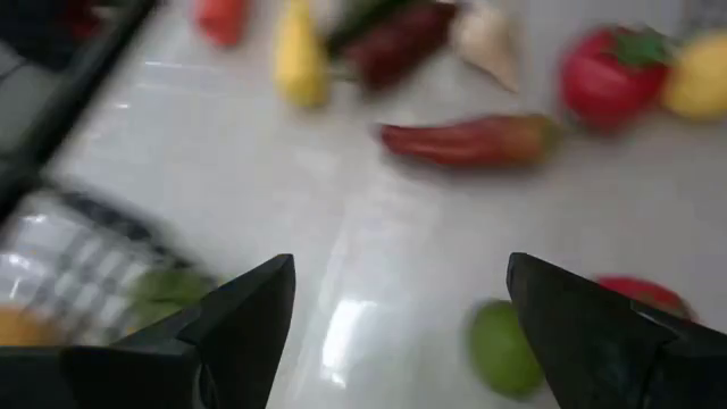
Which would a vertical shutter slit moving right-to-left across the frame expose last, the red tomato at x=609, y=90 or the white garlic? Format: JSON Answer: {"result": "the white garlic"}
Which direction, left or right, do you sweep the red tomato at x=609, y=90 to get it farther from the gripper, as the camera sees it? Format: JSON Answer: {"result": "right"}
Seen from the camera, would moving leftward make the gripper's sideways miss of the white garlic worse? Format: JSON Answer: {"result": "yes"}
